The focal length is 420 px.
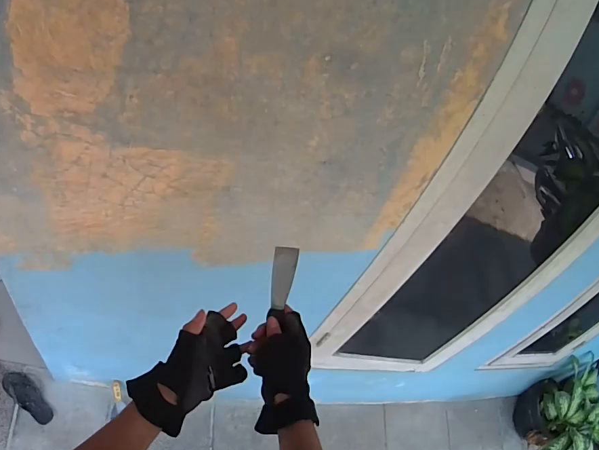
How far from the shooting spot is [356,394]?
1.634 m

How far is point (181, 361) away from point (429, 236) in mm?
575

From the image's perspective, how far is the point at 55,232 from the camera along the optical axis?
0.697 metres

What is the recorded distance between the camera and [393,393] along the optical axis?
171.4 centimetres

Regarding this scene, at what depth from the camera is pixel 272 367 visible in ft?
1.784

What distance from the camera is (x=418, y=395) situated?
1.731m

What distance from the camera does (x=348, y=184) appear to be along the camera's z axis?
705 mm

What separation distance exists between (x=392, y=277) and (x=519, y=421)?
71.29 inches

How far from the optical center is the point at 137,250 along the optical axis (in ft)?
2.588

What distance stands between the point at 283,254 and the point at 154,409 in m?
0.290

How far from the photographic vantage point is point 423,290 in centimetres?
221.9

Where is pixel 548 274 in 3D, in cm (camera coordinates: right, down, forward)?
(70.3, 10.9, 99.7)

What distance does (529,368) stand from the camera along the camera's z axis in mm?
1742

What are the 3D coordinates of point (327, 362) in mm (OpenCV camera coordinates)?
(103, 426, 1283)

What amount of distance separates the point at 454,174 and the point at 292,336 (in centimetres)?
40.1

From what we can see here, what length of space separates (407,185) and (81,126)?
53.8cm

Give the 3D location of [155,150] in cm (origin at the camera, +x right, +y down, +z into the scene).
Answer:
(-21.2, -11.5, 59.8)
